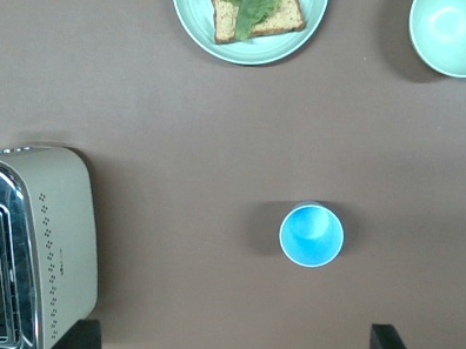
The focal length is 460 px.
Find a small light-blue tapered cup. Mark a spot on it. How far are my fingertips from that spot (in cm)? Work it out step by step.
Where the fingertips would meet: at (236, 348), depth: about 16.4 cm
Small light-blue tapered cup: at (312, 235), depth: about 61.9 cm
Ahead = object depth - fingertip depth = 61.9 - 16.4 = 45.5 cm
Right of the fingertips: about 7.5 cm
Down from the fingertips: about 1.8 cm
Total distance = sqrt(ahead^2 + right^2 + down^2) = sqrt(45.5^2 + 7.5^2 + 1.8^2) = 46.1 cm
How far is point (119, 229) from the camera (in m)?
0.643
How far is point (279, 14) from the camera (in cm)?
57.3
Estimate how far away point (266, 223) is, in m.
0.637
